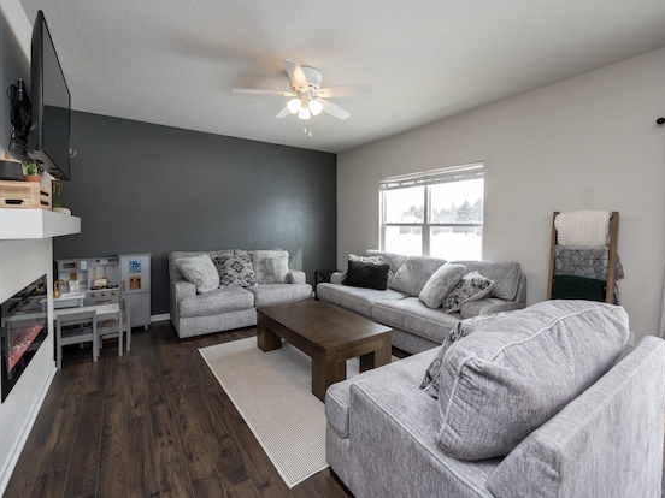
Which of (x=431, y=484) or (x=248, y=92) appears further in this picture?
(x=248, y=92)

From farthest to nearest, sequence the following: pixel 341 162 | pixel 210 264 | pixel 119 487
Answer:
pixel 341 162
pixel 210 264
pixel 119 487

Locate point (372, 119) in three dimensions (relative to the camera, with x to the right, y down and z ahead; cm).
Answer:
(50, -159, 397)

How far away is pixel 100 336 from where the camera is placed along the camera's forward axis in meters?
3.30

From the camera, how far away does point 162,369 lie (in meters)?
2.91

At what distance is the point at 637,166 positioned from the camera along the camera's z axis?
2.46 meters

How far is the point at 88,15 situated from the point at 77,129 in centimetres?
226

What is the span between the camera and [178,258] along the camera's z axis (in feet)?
13.9

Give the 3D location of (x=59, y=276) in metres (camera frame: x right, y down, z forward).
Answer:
(-2.91, 0.29, 3.59)

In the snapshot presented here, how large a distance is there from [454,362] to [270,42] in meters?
2.42

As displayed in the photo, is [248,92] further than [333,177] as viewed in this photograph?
No

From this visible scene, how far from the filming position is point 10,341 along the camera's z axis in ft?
6.07

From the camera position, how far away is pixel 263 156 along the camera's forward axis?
5100 millimetres

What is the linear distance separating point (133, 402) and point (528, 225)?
12.2 ft

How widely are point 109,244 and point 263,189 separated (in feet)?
7.05

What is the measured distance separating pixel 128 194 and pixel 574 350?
185 inches

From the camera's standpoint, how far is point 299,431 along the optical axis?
203 cm

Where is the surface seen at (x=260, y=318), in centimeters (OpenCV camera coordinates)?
(-71, 69, 327)

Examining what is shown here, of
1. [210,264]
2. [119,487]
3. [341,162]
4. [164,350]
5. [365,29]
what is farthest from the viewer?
[341,162]

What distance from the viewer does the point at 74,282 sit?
11.9 ft

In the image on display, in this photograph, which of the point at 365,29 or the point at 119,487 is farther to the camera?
the point at 365,29

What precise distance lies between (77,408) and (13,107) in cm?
195

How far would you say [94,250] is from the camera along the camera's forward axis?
13.1ft
